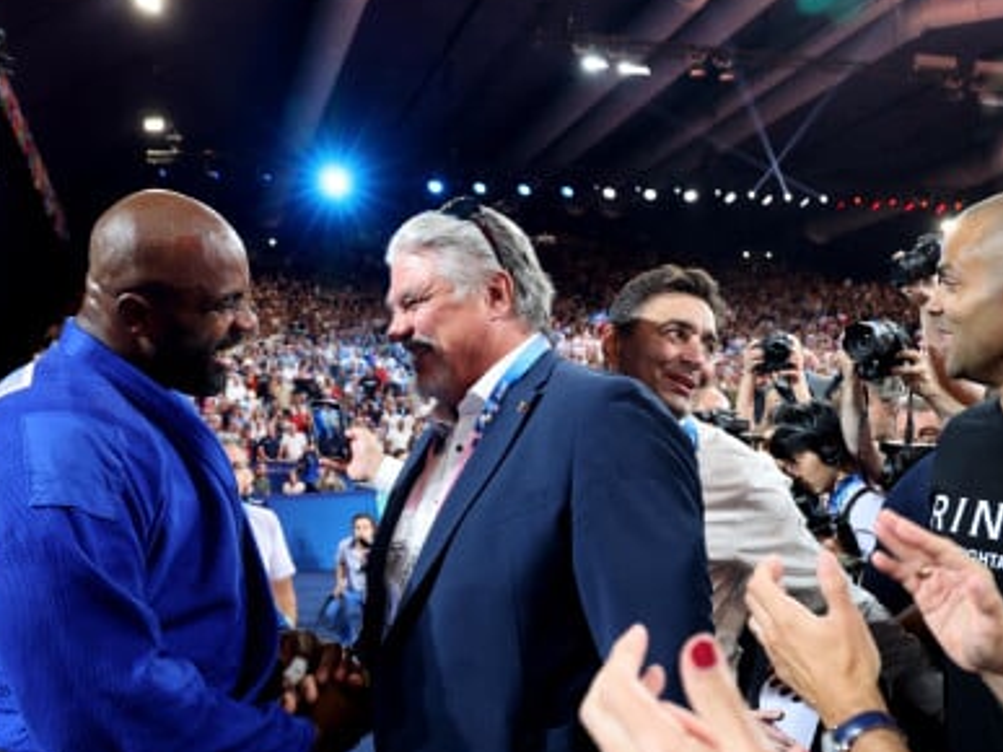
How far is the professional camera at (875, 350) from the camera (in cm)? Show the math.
Opposite edges: (841, 344), (909, 344)
Actual size ≈ 25.8 cm
Size in the image = 909 - 841 = 68 px
Focal length ≈ 870 px
Distance from the camera = focal length × actual size / size in the image = 870 × 25.8 / 68 = 330.1 cm
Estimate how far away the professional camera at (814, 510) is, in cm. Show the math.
Opposite edges: (794, 480), (828, 538)
Actual size ≈ 29.7 cm
Size in the image = √((828 - 794)² + (538 - 480)²) = 67 px
Distance from the camera = focal length × actual size / size in the image = 870 × 29.7 / 67 = 385.7 cm
